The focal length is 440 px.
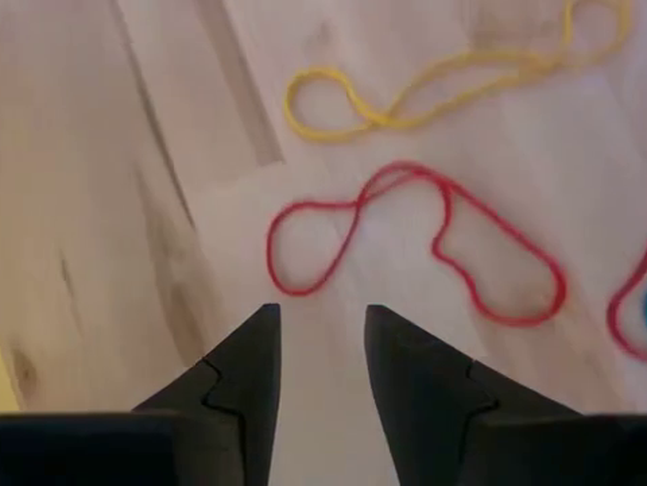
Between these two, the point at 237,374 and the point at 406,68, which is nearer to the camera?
the point at 237,374

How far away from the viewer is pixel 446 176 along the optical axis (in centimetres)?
17.7

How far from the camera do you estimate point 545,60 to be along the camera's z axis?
184mm

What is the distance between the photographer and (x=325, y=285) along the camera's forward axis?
6.72 inches

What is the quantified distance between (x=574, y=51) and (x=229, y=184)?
0.149 m

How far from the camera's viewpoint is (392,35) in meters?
0.184

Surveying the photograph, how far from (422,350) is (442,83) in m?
0.135

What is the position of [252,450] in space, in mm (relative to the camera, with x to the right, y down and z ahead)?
(-11, 31, 65)

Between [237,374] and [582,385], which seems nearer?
[237,374]

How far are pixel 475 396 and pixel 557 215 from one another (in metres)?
0.136

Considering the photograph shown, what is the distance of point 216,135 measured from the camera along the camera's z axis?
176 mm

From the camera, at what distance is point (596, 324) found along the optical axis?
17.2 centimetres

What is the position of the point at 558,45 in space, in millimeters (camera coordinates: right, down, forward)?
(95, -80, 185)

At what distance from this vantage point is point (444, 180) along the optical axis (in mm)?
177

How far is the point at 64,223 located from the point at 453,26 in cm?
18.0

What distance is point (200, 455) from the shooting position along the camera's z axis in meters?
0.038
